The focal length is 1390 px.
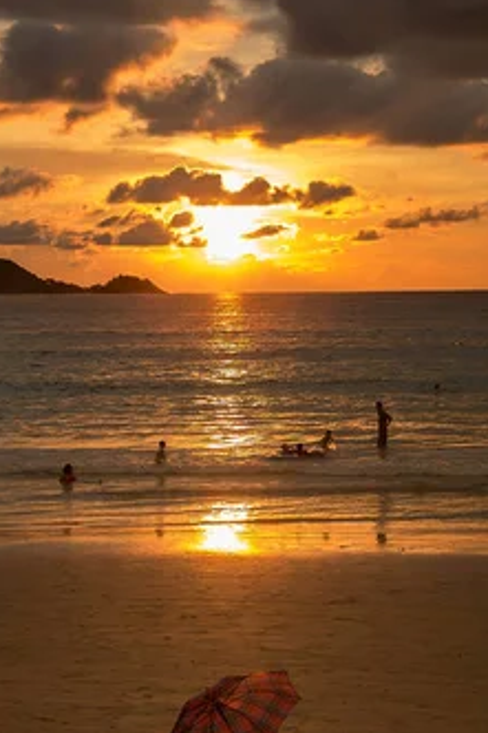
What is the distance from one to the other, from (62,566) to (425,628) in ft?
29.9

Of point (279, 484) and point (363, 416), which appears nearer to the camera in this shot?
point (279, 484)

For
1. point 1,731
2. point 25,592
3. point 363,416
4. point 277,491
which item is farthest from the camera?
point 363,416

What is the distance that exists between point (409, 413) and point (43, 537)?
48374mm

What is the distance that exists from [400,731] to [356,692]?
1717 millimetres

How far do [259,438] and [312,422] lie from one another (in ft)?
33.6

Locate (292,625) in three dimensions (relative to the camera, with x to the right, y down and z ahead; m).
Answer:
(0.75, 4.03, 21.98)

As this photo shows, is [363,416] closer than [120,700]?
No

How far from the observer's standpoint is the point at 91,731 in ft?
53.7

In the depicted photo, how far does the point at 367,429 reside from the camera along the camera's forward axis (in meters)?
71.0

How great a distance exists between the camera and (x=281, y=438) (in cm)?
6653

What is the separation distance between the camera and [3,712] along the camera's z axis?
56.5ft

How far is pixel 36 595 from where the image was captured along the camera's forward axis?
982 inches

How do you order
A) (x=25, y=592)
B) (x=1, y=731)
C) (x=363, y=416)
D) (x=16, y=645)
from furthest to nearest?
(x=363, y=416) → (x=25, y=592) → (x=16, y=645) → (x=1, y=731)

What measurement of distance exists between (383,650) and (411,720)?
365 cm

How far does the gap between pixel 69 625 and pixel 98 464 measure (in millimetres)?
31311

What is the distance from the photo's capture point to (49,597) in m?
24.7

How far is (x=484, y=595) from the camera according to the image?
2467 centimetres

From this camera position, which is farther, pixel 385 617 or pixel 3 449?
pixel 3 449

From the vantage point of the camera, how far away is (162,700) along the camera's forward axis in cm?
1758

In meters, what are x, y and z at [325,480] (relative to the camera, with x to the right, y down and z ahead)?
(2.74, 3.81, 47.05)

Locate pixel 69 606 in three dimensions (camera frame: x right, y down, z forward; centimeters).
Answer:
(-296, 406, 2389)

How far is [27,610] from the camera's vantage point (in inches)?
926
